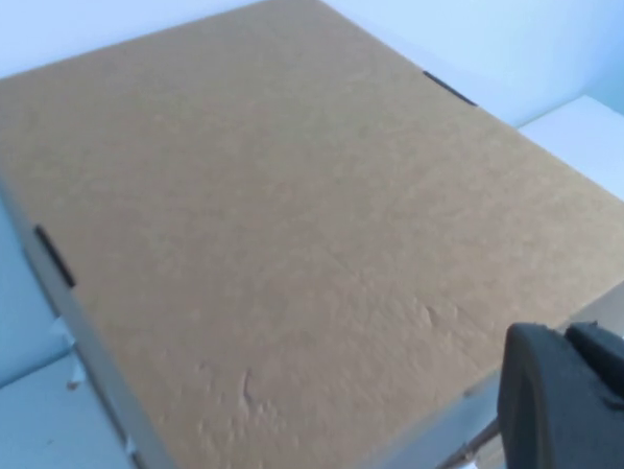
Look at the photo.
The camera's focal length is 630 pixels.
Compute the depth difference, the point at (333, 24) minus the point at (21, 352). That's about -3.7 inches.
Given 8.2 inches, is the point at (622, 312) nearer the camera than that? No.
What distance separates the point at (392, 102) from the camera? Approximately 16.1 inches.
